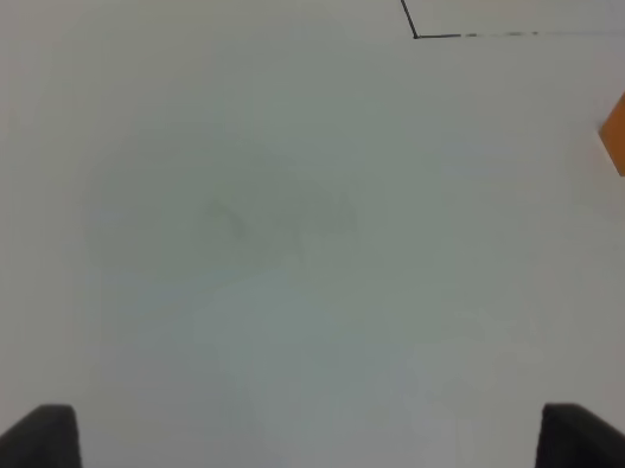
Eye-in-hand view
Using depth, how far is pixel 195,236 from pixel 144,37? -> 17.4cm
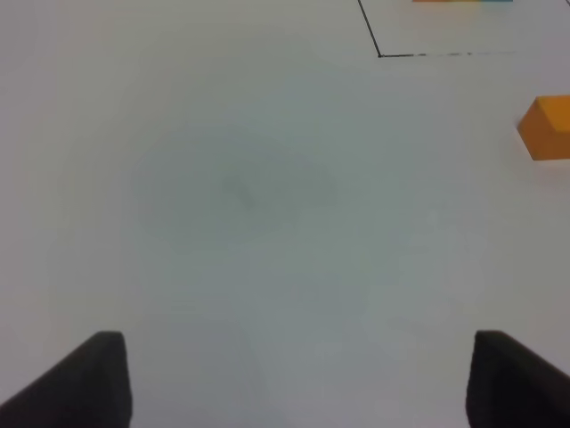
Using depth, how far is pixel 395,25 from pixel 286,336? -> 35.6cm
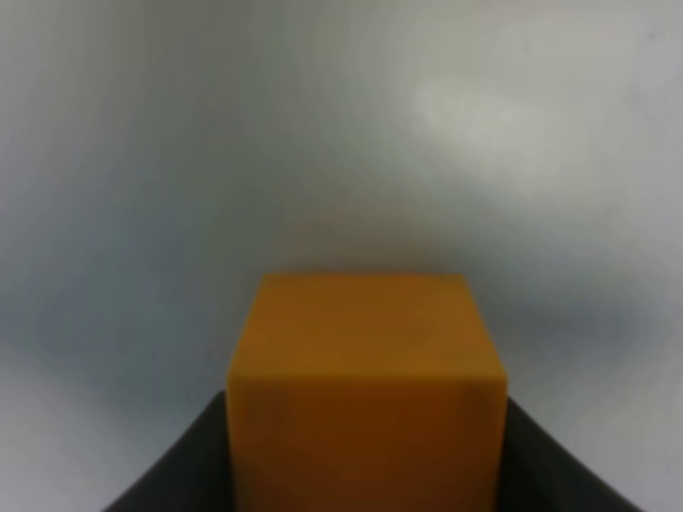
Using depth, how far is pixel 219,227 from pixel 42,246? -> 4.1cm
